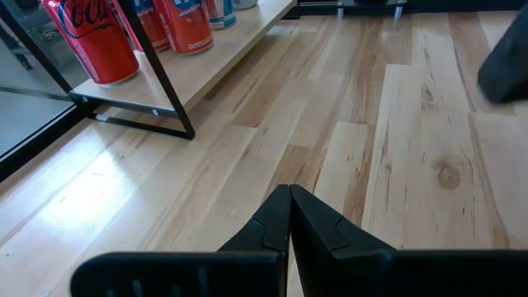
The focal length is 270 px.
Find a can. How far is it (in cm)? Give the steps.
Position in the image: (88, 25)
Edges: (72, 48), (116, 19)
Span in the image = √((116 − 72)² + (48 − 19)²) = 53 px
Actual span ≈ 6.4 cm
Depth = focal length × actual span ÷ span in the image = 270 × 6.4 ÷ 53 = 32.6 cm
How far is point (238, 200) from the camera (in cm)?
25.2
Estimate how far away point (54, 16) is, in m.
0.301
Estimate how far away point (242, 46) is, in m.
0.398
